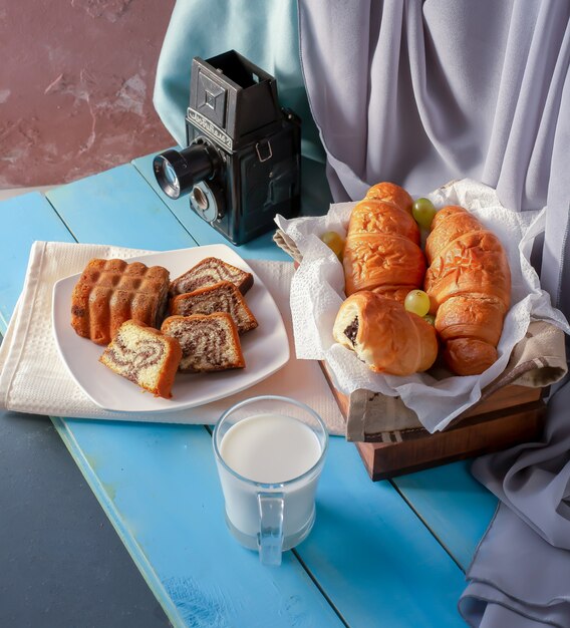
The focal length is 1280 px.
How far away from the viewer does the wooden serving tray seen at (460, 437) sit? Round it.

90 cm, roughly.

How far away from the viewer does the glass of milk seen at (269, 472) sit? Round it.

85 cm, roughly.

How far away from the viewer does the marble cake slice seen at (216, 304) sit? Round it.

99 cm, roughly.

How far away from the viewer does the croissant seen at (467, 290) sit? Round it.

91 cm, roughly.

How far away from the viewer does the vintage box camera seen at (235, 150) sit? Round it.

104 cm, roughly.

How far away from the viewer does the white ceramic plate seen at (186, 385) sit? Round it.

95 cm, roughly.

